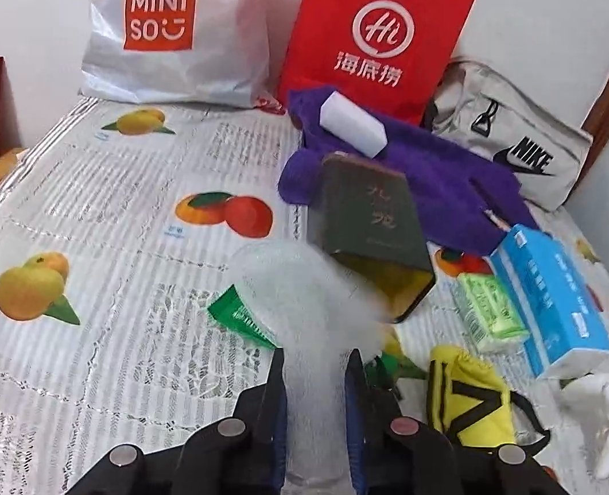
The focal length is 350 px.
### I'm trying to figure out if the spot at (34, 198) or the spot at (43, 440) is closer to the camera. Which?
It looks like the spot at (43, 440) is nearer.

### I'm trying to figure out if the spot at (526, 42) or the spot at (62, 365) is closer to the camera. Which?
It looks like the spot at (62, 365) is nearer.

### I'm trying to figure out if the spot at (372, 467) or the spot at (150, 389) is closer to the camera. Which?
It looks like the spot at (372, 467) is nearer.

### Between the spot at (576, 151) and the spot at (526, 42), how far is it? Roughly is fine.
It's about 236 millimetres.

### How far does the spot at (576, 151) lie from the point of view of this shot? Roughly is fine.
Looks like 507 millimetres.

